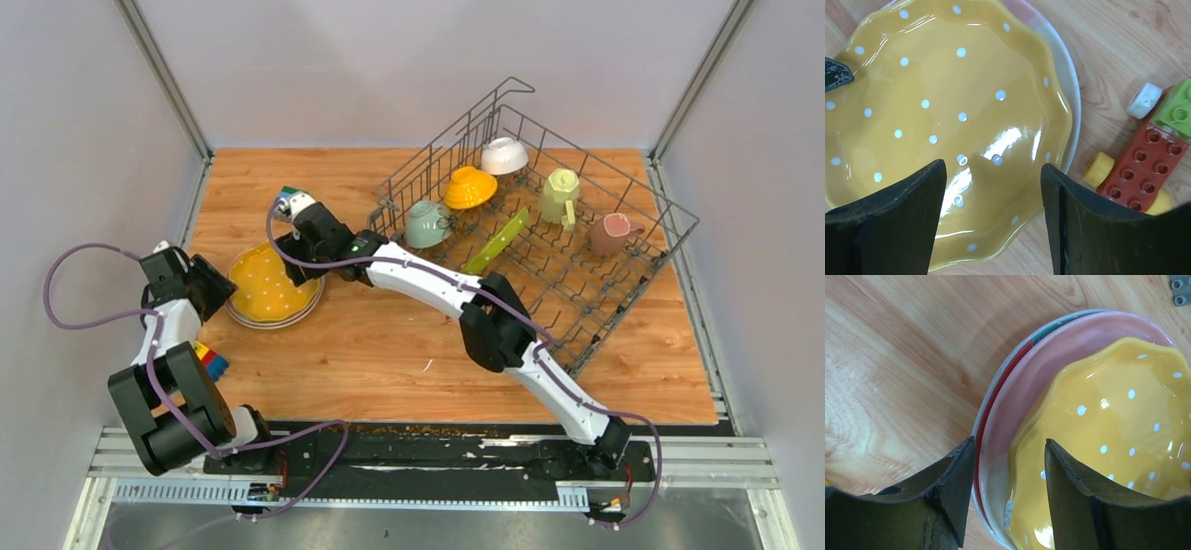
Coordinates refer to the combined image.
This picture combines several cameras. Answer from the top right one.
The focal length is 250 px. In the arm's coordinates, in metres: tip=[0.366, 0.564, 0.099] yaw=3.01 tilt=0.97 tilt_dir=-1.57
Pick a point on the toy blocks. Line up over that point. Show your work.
Toy blocks: pixel (1172, 140)
Spot straight below the gripper: (1000, 164)
Offset right in the picture ≈ 0.119 m
Offset up in the picture ≈ 0.017 m
Picture right, in the arm's axes = (cos(yaw), sin(yaw)) = (cos(3.01), sin(3.01)) = (-0.991, 0.131)
Picture up, in the arm's axes = (-sin(yaw), cos(yaw)) = (-0.131, -0.991)
Move = offset right * picture right + offset up * picture up = 0.119 * (-0.991, 0.131) + 0.017 * (-0.131, -0.991) = (-0.120, -0.001) m
Target = tip + move = (0.366, 0.564) + (-0.120, -0.001) = (0.246, 0.563) m
Distance to move = sqrt((-0.120)^2 + (-0.001)^2) = 0.120 m
Lined up before the move (within 0.02 m)? 0.120 >= 0.02, so no
